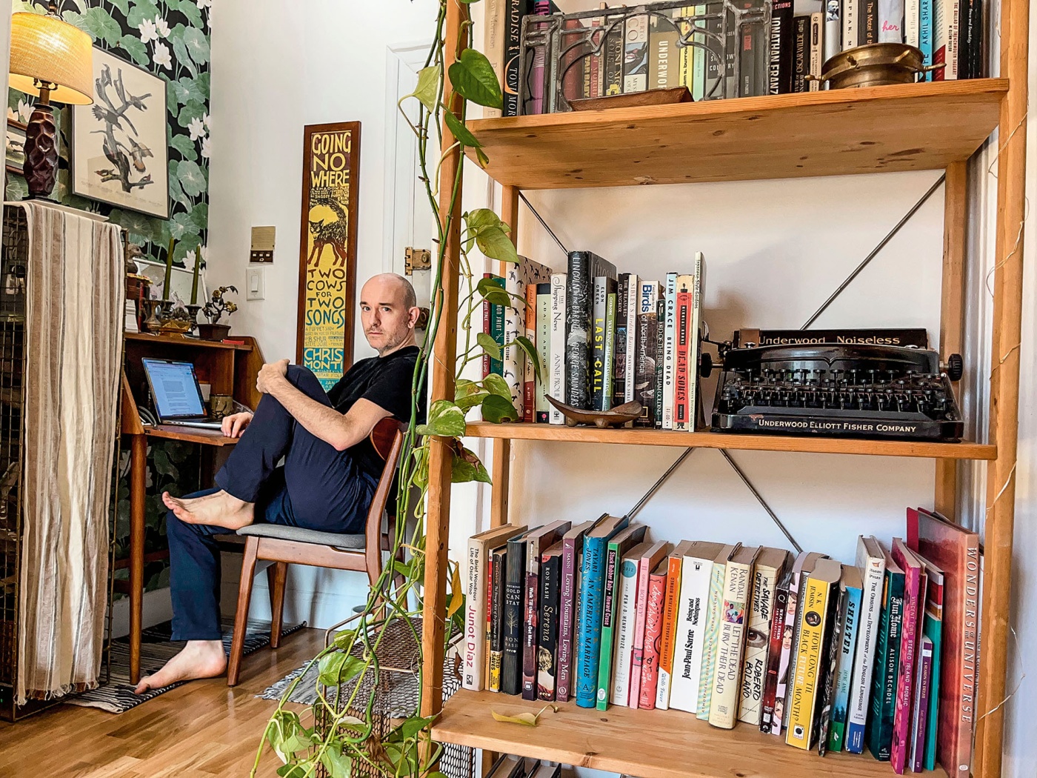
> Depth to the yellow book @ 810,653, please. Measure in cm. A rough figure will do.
around 129 cm
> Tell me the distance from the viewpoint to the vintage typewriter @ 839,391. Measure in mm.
around 1255 mm
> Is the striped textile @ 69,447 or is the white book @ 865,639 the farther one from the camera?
the striped textile
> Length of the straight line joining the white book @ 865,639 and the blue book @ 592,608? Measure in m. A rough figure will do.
around 0.33 m
